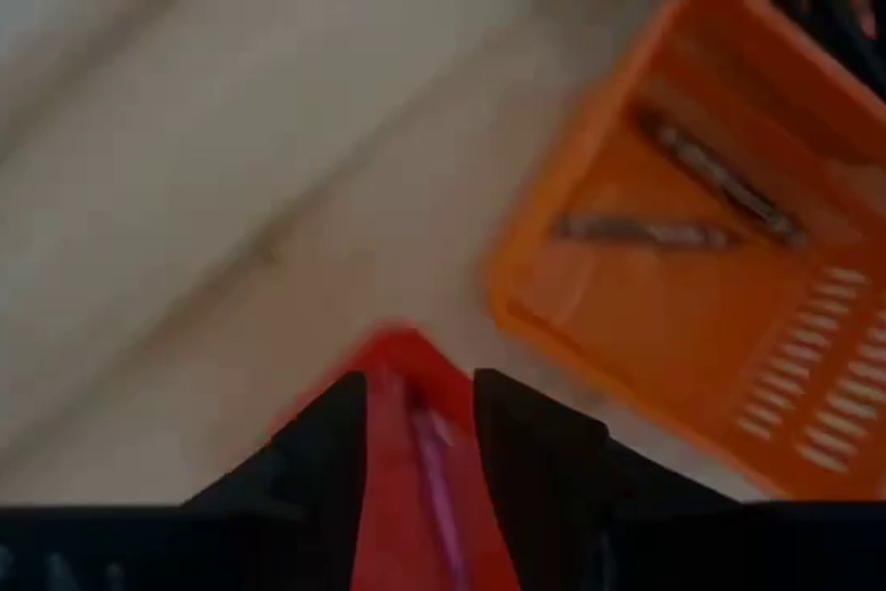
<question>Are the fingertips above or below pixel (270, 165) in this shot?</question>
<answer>below</answer>
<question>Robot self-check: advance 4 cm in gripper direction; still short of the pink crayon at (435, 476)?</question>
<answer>yep</answer>
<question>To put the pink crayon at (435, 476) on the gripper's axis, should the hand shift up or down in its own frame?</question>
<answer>down</answer>
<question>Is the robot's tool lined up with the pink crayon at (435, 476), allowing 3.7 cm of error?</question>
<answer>nope</answer>
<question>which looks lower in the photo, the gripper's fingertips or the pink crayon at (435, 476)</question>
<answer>the pink crayon at (435, 476)</answer>
